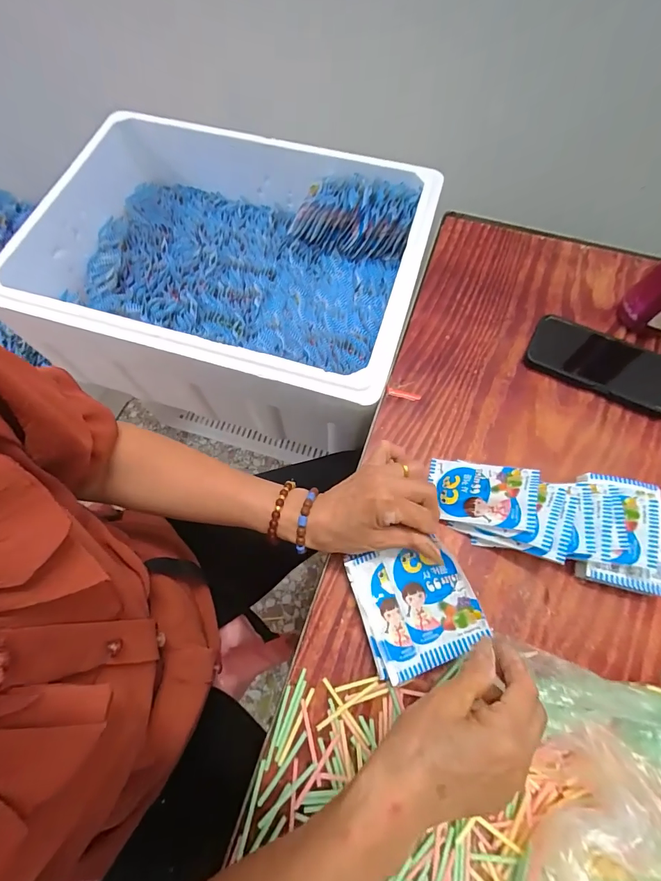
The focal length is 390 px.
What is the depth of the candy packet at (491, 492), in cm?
39.3
